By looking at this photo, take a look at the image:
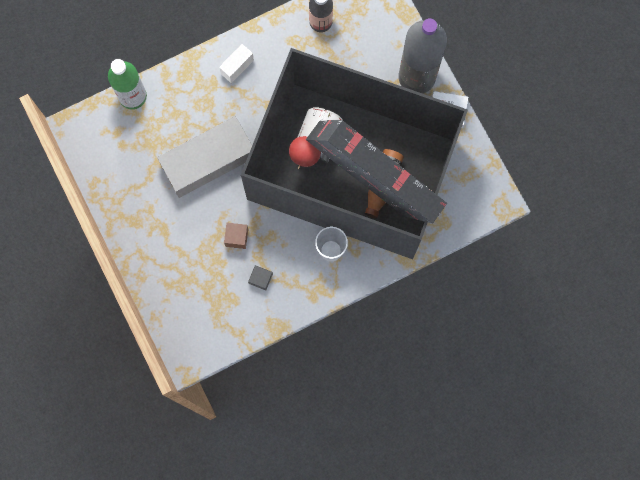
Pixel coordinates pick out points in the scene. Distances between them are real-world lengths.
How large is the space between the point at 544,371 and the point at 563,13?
45.45 inches

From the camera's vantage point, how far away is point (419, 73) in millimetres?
2542

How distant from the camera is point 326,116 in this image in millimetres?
2575

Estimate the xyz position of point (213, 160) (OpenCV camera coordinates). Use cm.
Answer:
(-23.8, -17.8, 258.3)

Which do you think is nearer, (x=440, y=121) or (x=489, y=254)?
(x=440, y=121)

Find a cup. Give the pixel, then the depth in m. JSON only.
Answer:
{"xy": [331, 243], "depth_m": 2.605}

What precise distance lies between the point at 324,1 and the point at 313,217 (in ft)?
1.581

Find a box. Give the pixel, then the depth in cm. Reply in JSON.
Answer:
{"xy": [376, 170], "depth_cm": 233.6}

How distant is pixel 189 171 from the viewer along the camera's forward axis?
257.8 cm

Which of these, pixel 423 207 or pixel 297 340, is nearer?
pixel 423 207

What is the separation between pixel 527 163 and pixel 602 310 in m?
0.510

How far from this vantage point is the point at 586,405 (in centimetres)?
346.8

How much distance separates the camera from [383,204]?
2593mm

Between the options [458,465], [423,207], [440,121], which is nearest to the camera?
[423,207]

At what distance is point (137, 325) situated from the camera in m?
2.425

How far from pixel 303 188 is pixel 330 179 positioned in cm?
6.5

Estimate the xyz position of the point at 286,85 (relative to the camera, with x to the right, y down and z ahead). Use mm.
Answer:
(-74, -342, 2559)

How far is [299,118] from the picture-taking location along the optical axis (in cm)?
266.5

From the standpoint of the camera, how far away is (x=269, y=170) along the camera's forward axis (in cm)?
264.0
